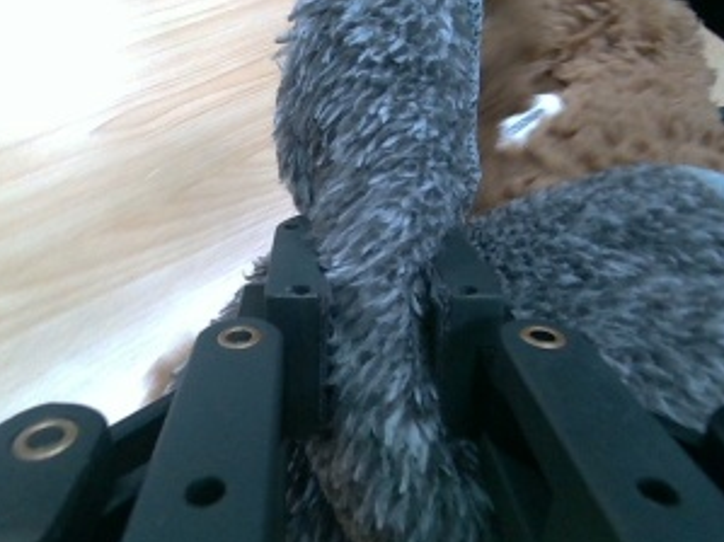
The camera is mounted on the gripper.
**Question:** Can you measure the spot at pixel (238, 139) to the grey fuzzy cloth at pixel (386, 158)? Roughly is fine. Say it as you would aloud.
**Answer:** twenty centimetres

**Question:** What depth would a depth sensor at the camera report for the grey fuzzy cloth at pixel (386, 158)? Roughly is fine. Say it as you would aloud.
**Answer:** ten centimetres

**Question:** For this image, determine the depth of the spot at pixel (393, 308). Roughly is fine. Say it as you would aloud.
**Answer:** nine centimetres

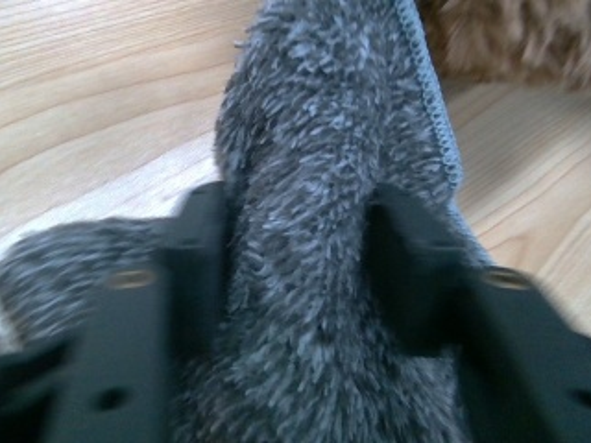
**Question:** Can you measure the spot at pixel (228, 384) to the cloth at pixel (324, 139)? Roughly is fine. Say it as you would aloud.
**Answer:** six centimetres

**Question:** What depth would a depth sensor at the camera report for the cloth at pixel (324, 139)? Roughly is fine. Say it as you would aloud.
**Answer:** nine centimetres

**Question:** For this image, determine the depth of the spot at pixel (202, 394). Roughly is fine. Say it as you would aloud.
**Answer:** eight centimetres

